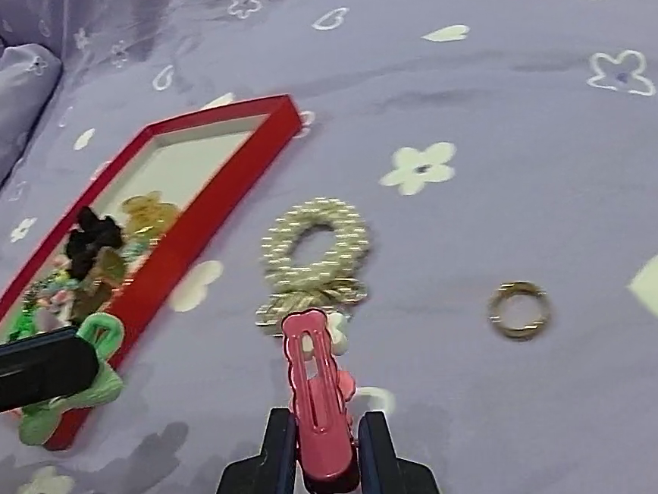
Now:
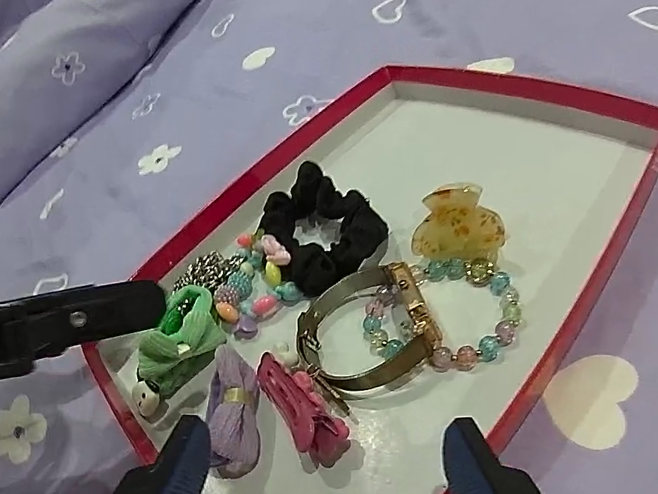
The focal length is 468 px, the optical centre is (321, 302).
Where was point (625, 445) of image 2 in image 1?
[202, 304]
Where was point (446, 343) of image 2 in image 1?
hidden
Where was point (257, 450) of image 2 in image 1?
hidden
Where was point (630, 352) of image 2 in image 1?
[221, 255]
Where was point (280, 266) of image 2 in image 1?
[68, 270]
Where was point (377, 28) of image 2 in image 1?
[155, 96]
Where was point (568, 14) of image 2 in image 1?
[272, 42]
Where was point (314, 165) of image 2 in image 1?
[85, 207]
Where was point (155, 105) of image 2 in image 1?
[22, 191]
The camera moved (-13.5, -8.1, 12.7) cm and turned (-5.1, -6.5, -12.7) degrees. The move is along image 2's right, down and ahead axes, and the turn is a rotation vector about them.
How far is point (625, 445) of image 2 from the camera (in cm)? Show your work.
Same point in image 1: (202, 304)
Lens distortion: too large to triangulate
Estimated depth ≈ 13.0 cm
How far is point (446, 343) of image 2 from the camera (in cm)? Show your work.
Same point in image 1: hidden, so can't triangulate
Estimated depth ≈ 18.7 cm
